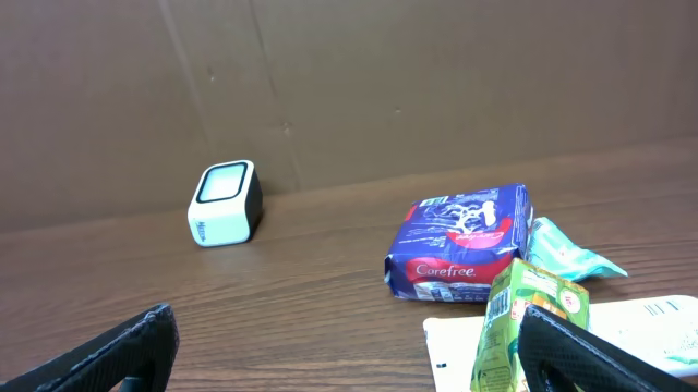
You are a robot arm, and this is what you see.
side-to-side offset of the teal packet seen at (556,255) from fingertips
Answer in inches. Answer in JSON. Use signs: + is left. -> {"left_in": -7.8}
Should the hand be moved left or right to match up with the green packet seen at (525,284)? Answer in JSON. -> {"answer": "right"}
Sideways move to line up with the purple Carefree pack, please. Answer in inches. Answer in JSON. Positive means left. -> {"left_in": -4.0}
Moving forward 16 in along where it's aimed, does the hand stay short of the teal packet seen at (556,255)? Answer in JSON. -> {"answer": false}
